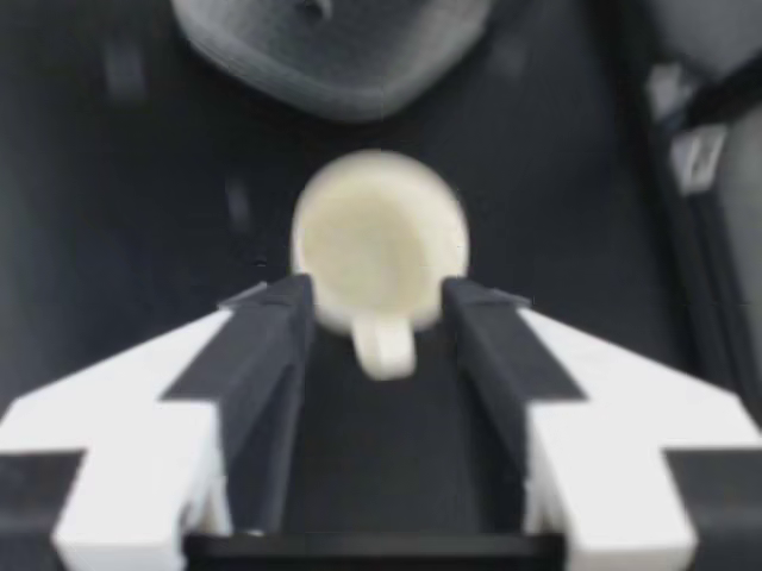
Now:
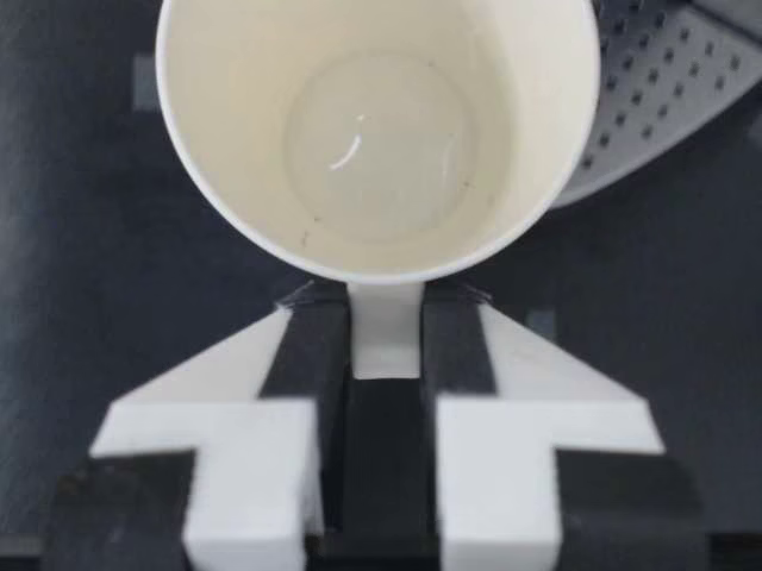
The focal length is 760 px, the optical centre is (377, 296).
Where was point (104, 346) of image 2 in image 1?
[120, 229]
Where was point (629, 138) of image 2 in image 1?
[419, 54]
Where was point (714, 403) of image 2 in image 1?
[498, 208]
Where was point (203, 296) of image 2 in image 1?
[179, 189]
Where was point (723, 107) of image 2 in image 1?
[467, 31]
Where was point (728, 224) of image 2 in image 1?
[486, 104]
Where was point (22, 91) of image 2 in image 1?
[32, 75]
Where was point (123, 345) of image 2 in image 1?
[133, 227]
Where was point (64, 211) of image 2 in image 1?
[77, 148]
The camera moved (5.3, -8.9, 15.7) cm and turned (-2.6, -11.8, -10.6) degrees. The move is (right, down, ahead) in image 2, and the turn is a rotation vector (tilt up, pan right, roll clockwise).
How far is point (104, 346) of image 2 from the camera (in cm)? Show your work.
Match in image 1: (120, 229)
Lens distortion: small
With the camera's turn undone = (120, 229) rotated by (2.6, 11.8, 10.6) degrees = (302, 168)
Parallax in x = 302 − 104 = 198 px
Pixels from centre = 302 − 377 = -75 px
Depth = (focal length × move right − pixels from centre × move ahead) / parallax = (760 × 5.3 − (-75) × 15.7) / 198 = (4028 − (-1177.5)) / 198 = 5205.5 / 198 = 26.3 cm
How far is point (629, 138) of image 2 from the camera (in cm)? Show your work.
Match in image 1: (419, 54)
Lens distortion: small
With the camera's turn undone = (419, 54) rotated by (2.6, 11.8, 10.6) degrees = (632, 33)
Parallax in y = 33 − 138 = -105 px
Pixels from centre = 33 − 296 = -263 px
Depth = (focal length × move down − pixels from centre × move ahead) / parallax = (760 × (-8.9) − (-263) × 15.7) / (-105) = (-6764 − (-4129.1)) / (-105) = -2634.9 / (-105) = 25.1 cm
